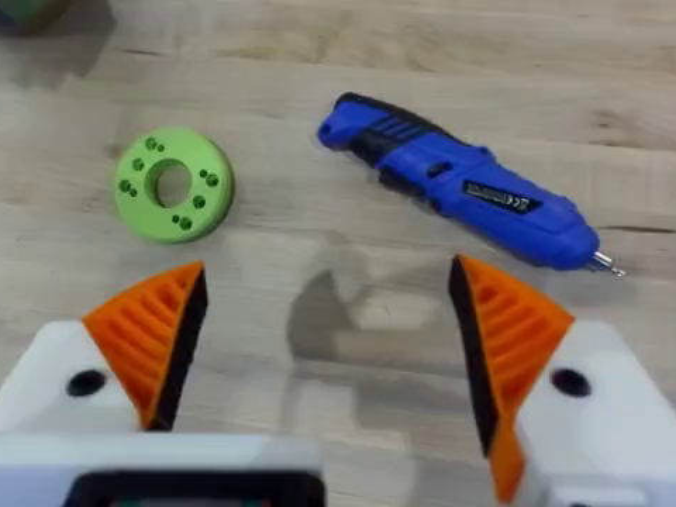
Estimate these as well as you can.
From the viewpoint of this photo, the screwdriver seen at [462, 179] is 34.6 cm away.
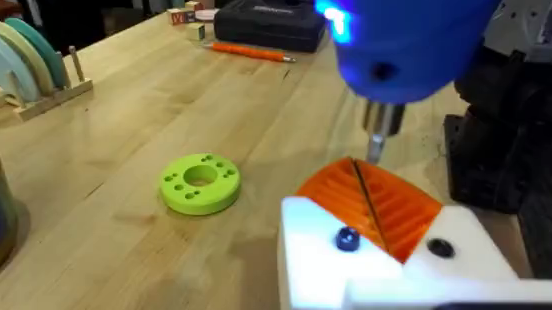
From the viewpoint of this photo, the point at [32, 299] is 29.5 cm away.
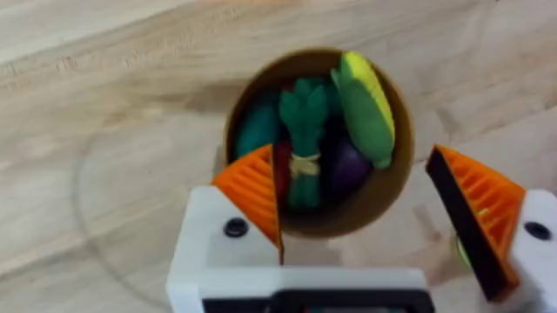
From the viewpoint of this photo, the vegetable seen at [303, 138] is 25.5 cm away.
